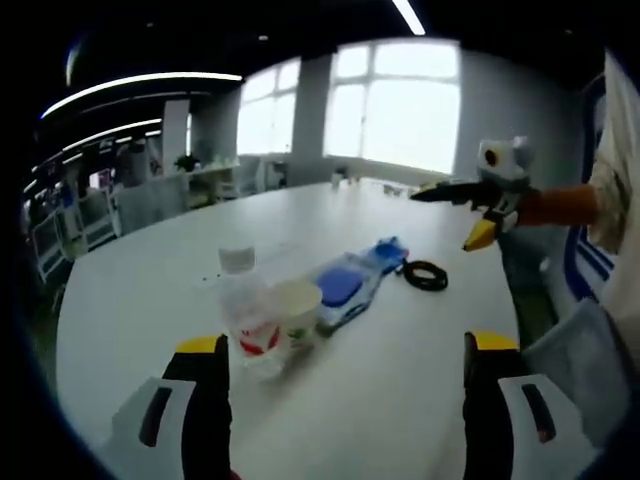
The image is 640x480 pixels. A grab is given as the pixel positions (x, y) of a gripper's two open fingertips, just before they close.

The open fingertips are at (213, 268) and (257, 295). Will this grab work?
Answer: Yes

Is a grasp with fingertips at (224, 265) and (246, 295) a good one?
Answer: Yes

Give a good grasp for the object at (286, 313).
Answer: [[196, 291], [279, 258]]

